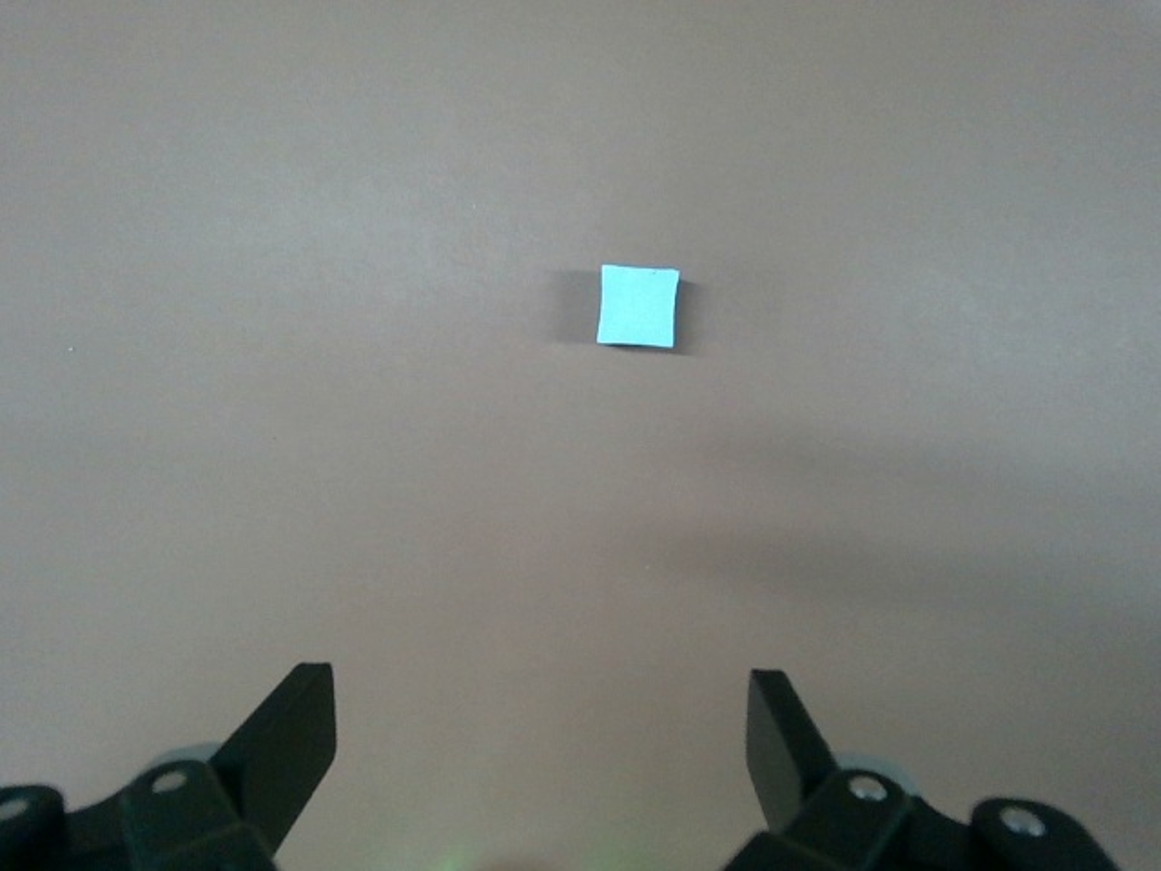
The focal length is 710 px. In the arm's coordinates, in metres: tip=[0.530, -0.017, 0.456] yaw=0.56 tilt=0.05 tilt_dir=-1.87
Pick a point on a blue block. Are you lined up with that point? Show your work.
Blue block: at (641, 305)
Spot straight below the gripper: (594, 451)
Error right in the picture: about 0.039 m
Error up in the picture: about 0.121 m
Picture right, in the arm's axes = (cos(yaw), sin(yaw)) = (cos(0.56), sin(0.56)) = (0.847, 0.531)
Picture up, in the arm's axes = (-sin(yaw), cos(yaw)) = (-0.531, 0.847)
Move = error right * picture right + error up * picture up = 0.039 * (0.847, 0.531) + 0.121 * (-0.531, 0.847) = (-0.031, 0.123) m
Target = tip + move = (0.530, -0.017) + (-0.031, 0.123) = (0.499, 0.106) m
Length of the move = sqrt((-0.031)^2 + 0.123^2) = 0.127 m
Lined up (within 0.02 m)? 0.127 >= 0.02, so no
